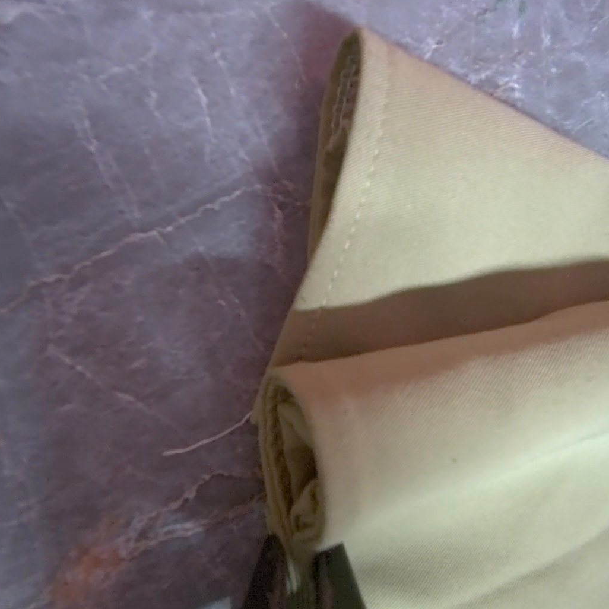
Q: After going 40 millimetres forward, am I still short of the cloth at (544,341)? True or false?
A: False.
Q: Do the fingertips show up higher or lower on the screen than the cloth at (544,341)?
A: Lower.
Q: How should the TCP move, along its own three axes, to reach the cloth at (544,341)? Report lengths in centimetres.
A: Right: 5.6 centimetres, up: 4.4 centimetres, forward: 1.8 centimetres.
